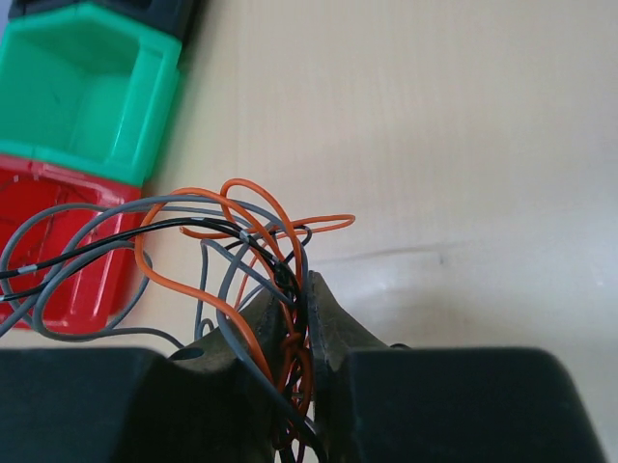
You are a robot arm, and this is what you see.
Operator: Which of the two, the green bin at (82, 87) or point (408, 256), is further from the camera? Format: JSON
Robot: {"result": "green bin at (82, 87)"}
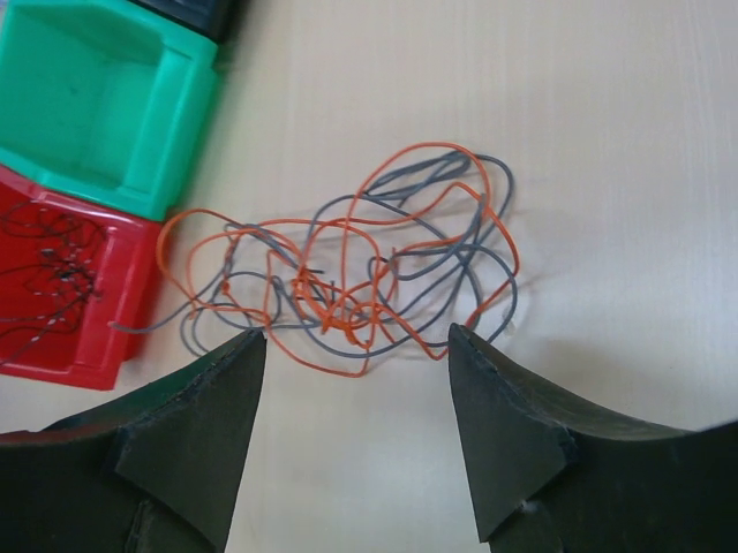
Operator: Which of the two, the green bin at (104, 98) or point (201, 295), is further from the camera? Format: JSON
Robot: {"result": "green bin at (104, 98)"}
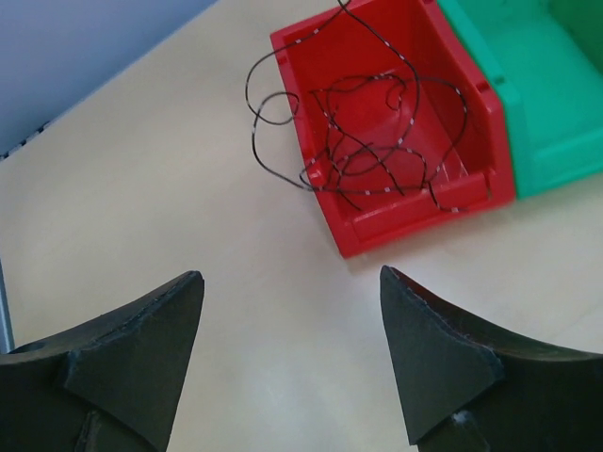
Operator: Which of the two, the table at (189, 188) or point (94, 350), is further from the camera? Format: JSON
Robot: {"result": "table at (189, 188)"}
